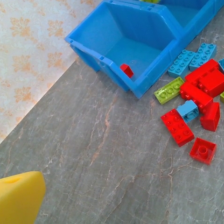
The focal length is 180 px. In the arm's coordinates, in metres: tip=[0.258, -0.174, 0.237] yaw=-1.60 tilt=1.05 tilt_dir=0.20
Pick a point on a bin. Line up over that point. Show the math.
Bin: pixel (102, 60)
Where the gripper would land: (192, 210)
Offset right in the image ≈ -0.112 m
Offset up in the image ≈ 0.248 m
Image right, in the arm's axes = (cos(yaw), sin(yaw)) = (cos(-1.60), sin(-1.60)) = (-0.029, -1.000)
Image up, in the arm's axes = (-sin(yaw), cos(yaw)) = (1.000, -0.029)
Move = offset right * image right + offset up * image up = -0.112 * (-0.029, -1.000) + 0.248 * (1.000, -0.029) = (0.251, 0.105) m
New position = tip + move = (0.258, -0.174) + (0.251, 0.105) = (0.509, -0.069) m
Length of the move = sqrt(0.251^2 + 0.105^2) = 0.272 m
Already lined up (within 0.02 m)? 0.272 >= 0.02, so no
